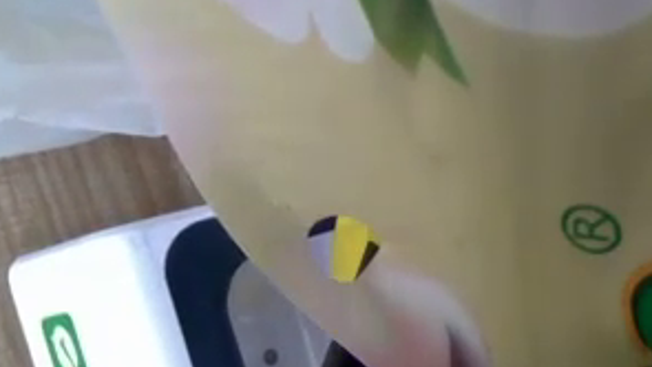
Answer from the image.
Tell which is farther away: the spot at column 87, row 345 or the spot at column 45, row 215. the spot at column 45, row 215
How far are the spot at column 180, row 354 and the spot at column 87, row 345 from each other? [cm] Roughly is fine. 2 centimetres
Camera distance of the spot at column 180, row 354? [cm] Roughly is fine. 15 centimetres
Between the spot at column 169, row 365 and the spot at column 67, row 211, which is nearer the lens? the spot at column 169, row 365
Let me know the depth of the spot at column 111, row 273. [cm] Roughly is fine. 15 centimetres
